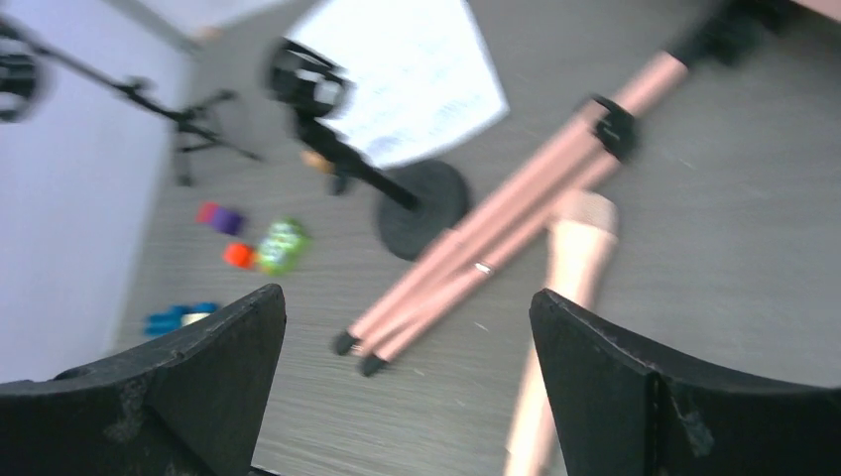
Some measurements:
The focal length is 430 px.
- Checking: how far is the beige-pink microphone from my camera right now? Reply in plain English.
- About 32.7cm from the camera.
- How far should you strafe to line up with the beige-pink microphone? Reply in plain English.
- 13.1cm to the right or so.
